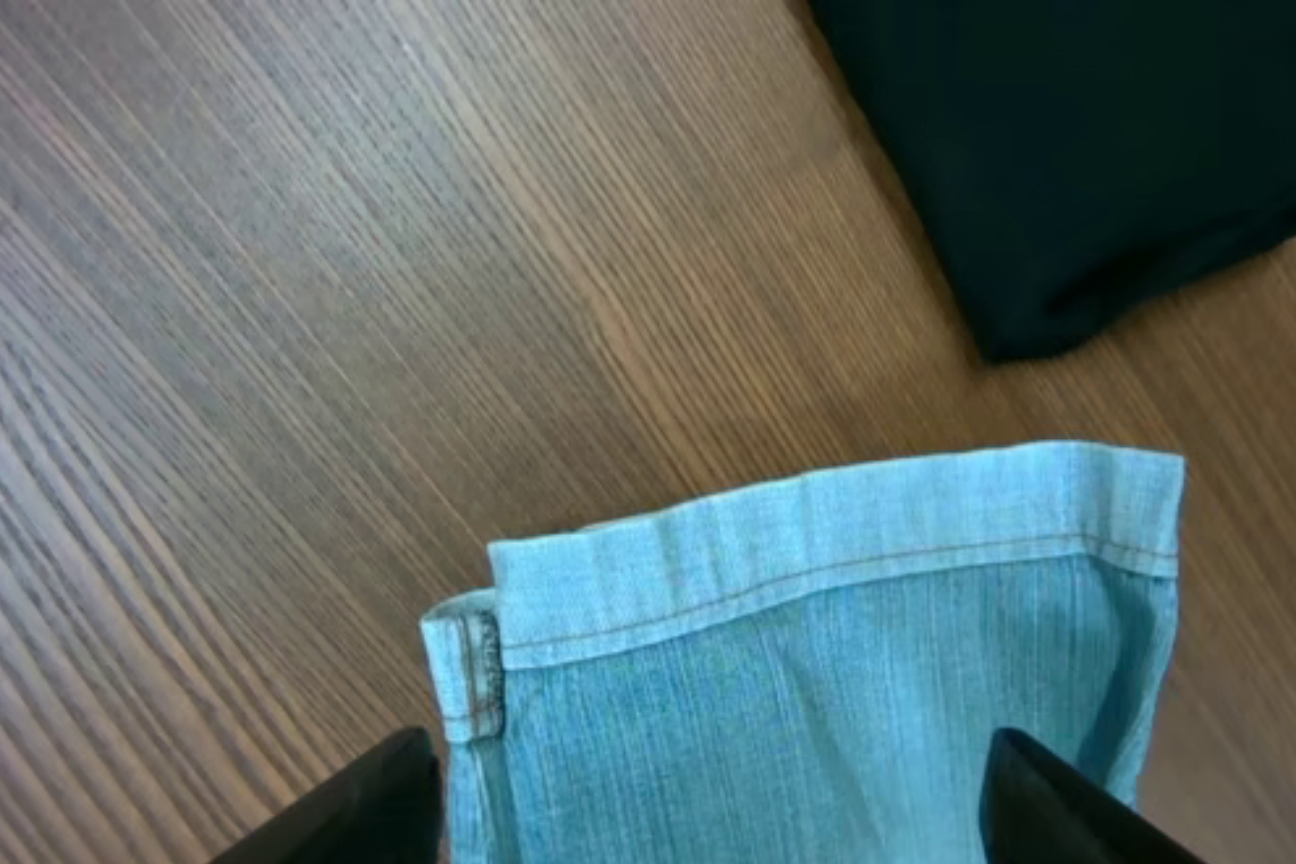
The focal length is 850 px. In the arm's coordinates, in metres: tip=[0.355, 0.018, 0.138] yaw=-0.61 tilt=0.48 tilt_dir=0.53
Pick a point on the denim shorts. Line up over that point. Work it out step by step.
Denim shorts: at (737, 666)
Spot straight below the gripper: (609, 594)
Gap right in the image: about 0.034 m
Gap up in the image: about -0.020 m
Image right, in the arm's axes = (cos(yaw), sin(yaw)) = (cos(-0.61), sin(-0.61)) = (0.820, -0.573)
Image up, in the arm's axes = (-sin(yaw), cos(yaw)) = (0.573, 0.820)
Move = gap right * image right + gap up * image up = 0.034 * (0.820, -0.573) + (-0.020) * (0.573, 0.820) = (0.016, -0.036) m
New position = tip + move = (0.355, 0.018) + (0.016, -0.036) = (0.371, -0.018) m
Length of the move = sqrt(0.016^2 + (-0.036)^2) = 0.039 m
Already lined up (within 0.02 m)? 0.039 >= 0.02, so no
